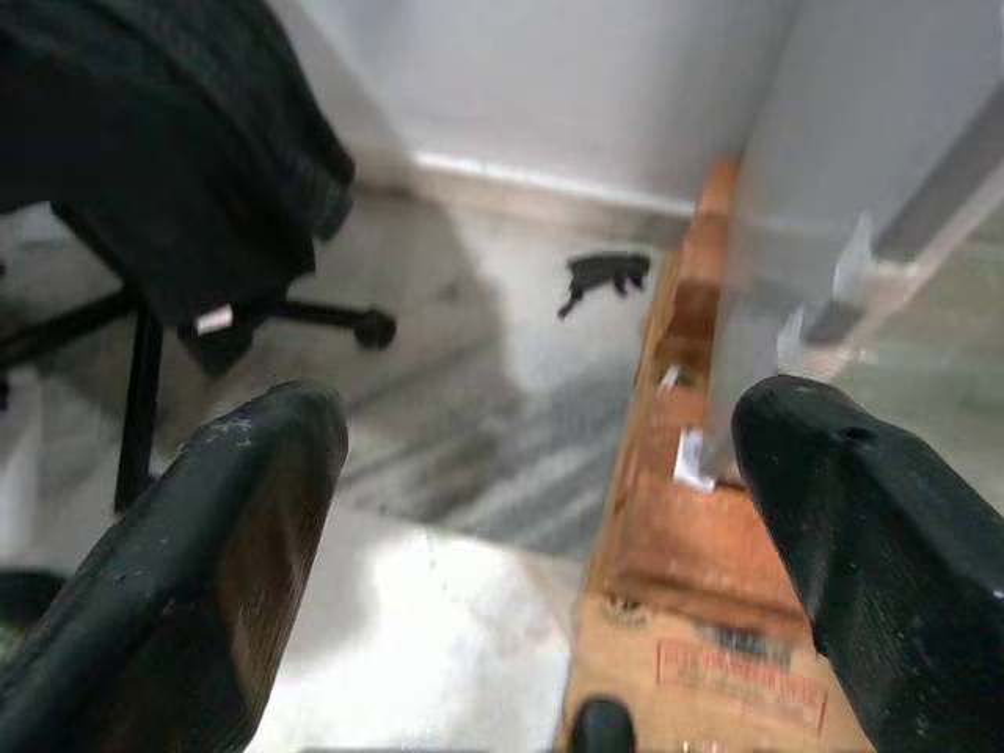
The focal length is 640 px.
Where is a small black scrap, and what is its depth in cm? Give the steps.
Pixel: (593, 270)
Opposite edges: (569, 288), (649, 258)
Span in pixels = √((649 - 569)² + (288 - 258)²) = 85 px
Actual span ≈ 12.5 cm
Depth = focal length · actual span / span in pixels = 640 · 12.5 / 85 = 94.1 cm
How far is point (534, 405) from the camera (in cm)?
83.9
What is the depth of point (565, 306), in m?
0.891
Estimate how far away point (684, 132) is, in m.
0.787
